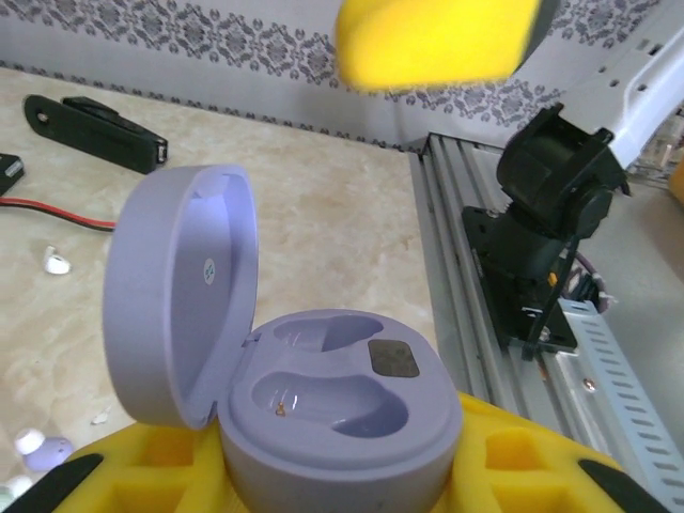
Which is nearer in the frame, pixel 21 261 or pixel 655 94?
pixel 655 94

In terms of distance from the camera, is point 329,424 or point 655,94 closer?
point 329,424

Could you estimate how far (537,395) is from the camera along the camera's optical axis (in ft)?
1.029

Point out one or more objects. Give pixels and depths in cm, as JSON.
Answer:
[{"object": "lavender charging case", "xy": [342, 402], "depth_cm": 7.1}, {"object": "aluminium frame rail", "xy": [454, 268], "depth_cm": 42.4}]

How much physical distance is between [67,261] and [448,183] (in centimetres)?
42.7

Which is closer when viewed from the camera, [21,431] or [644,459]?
[21,431]

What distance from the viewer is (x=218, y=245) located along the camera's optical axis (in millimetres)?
91

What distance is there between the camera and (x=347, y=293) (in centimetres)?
35.8

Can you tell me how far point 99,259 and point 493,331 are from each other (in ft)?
1.077

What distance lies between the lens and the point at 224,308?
0.094m

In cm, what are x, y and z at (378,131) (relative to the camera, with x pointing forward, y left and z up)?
(66.4, -7.0, 20.2)

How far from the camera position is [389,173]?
1.754 feet

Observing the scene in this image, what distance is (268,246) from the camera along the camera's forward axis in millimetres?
384

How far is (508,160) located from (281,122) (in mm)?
414

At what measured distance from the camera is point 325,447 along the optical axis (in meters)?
0.054

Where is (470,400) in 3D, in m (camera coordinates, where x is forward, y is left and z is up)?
(0.081, -0.026, -0.027)

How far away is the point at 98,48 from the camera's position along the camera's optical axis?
0.614 m

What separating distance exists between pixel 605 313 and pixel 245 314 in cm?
42.1
